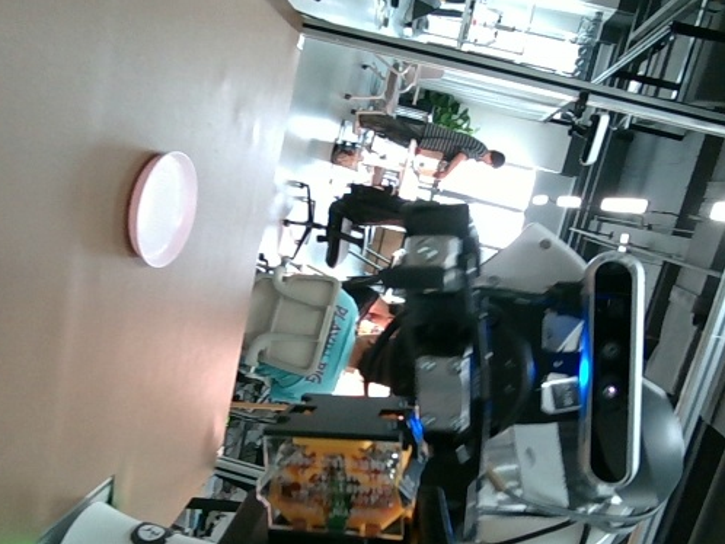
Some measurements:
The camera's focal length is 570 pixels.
Q1. Which of the two, the surface at (498, 431) or the surface at (201, 445), is further from the camera? Reply in plain English.
A1. Between the surface at (498, 431) and the surface at (201, 445), the object deeper in the scene is the surface at (201, 445).

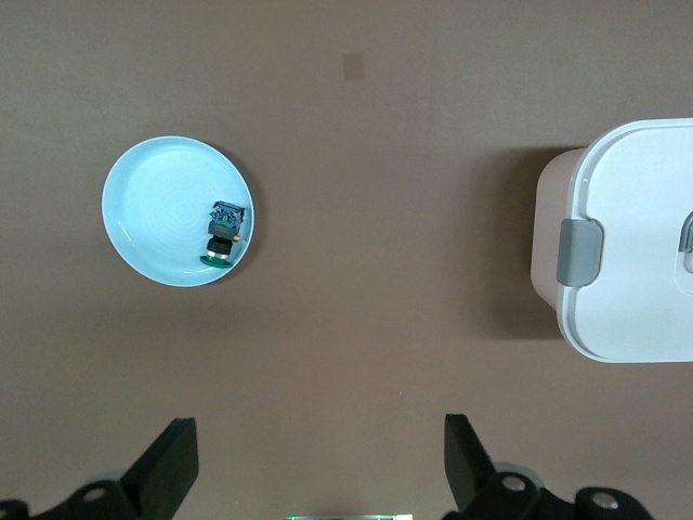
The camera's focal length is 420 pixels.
Q2. Which of the two, the surface at (106, 278) or the surface at (452, 426), is further from the camera? Reply in plain English.
A2. Between the surface at (106, 278) and the surface at (452, 426), the object deeper in the scene is the surface at (106, 278).

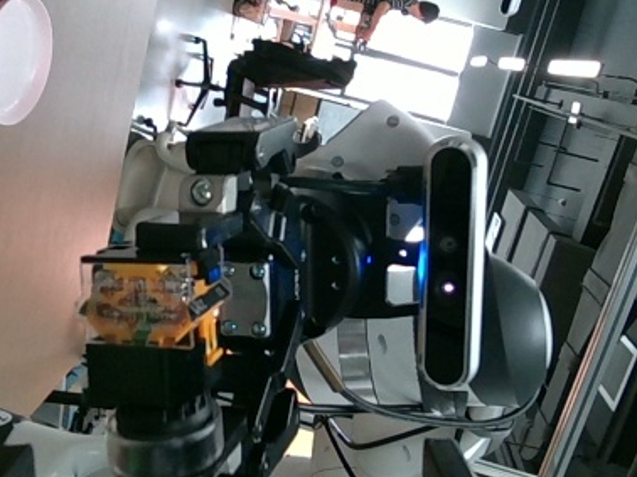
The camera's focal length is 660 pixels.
Q3. Which of the two, the surface at (7, 329) or the surface at (27, 48), is further from the camera? Reply in plain English.
A3. Between the surface at (7, 329) and the surface at (27, 48), the object deeper in the scene is the surface at (7, 329).

